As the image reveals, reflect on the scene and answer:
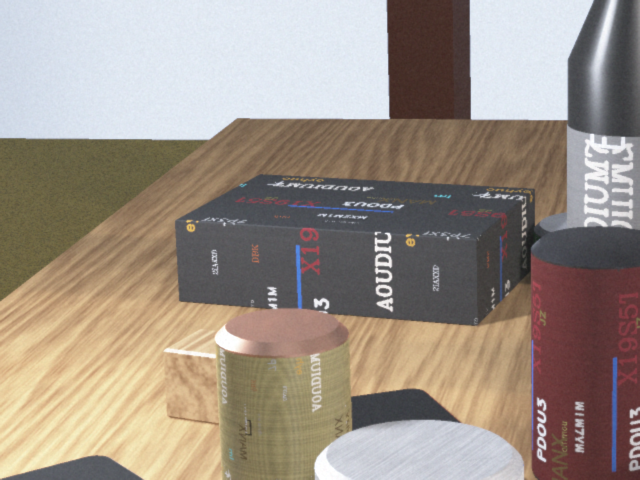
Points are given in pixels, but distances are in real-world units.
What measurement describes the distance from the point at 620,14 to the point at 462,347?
0.246 meters

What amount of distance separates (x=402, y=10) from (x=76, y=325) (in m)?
2.402

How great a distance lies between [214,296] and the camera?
1198 millimetres

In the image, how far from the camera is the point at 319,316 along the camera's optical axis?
2.330ft

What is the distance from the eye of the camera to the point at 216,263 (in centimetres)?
119.1

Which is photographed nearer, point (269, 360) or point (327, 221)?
point (269, 360)

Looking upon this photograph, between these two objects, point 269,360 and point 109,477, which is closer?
point 269,360

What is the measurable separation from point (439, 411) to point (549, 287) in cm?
14.6

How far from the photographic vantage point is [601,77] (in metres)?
0.953

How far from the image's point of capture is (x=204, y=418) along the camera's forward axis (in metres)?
0.978

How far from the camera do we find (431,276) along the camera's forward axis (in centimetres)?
113.6

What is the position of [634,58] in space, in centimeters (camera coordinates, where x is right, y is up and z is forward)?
(16.7, 9.7, 94.5)

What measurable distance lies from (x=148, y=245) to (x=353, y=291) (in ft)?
0.832

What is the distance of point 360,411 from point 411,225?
0.221 metres

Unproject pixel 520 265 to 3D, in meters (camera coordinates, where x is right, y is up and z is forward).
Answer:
(0.138, -0.018, 1.224)

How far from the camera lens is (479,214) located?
1.180 m

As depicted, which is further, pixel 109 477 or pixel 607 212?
pixel 607 212

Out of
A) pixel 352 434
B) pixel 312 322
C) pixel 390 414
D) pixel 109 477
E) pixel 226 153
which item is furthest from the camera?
pixel 226 153

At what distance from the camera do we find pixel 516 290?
120.9 centimetres

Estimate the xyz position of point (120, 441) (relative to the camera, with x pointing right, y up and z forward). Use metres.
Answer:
(-0.107, -0.109, 0.957)

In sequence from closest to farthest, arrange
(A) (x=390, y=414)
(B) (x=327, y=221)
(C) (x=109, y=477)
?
(C) (x=109, y=477)
(A) (x=390, y=414)
(B) (x=327, y=221)

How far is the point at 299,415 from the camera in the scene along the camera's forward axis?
26.90 inches

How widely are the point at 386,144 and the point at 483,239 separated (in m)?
0.574
